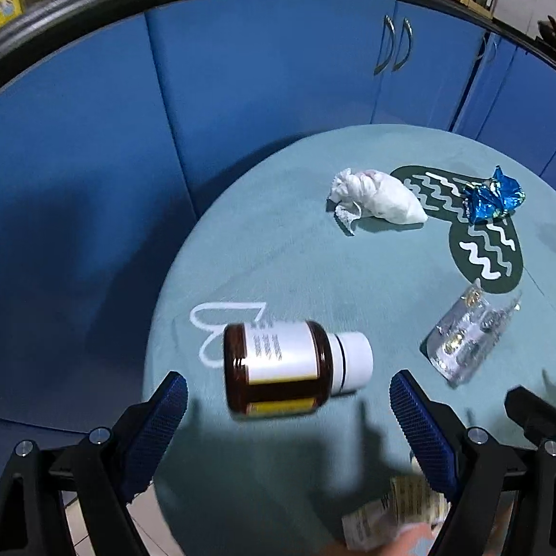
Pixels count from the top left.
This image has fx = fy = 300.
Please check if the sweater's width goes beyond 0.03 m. This photo doesn't show any sweater.
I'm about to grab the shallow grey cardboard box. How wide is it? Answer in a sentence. I don't see a shallow grey cardboard box.
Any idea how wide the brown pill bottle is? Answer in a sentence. The brown pill bottle is approximately 0.043 m in width.
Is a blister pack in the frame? Yep
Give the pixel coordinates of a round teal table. 337,281
